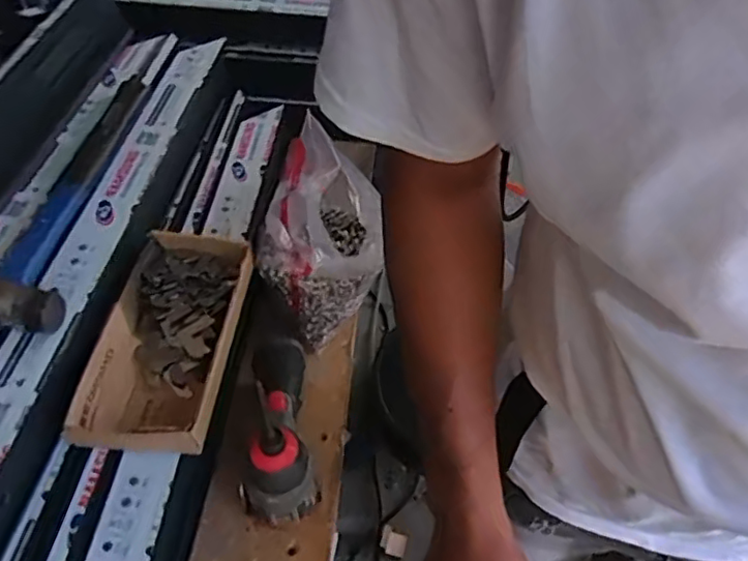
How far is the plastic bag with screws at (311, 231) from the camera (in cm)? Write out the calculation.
Edges: (307, 113), (316, 351)
True size ≈ 24.8 cm
Size in the image = √((316 − 307)² + (351 − 113)²) = 238 px
Focal length ≈ 630 px
Depth = focal length × true size / size in the image = 630 × 24.8 / 238 = 65.6 cm
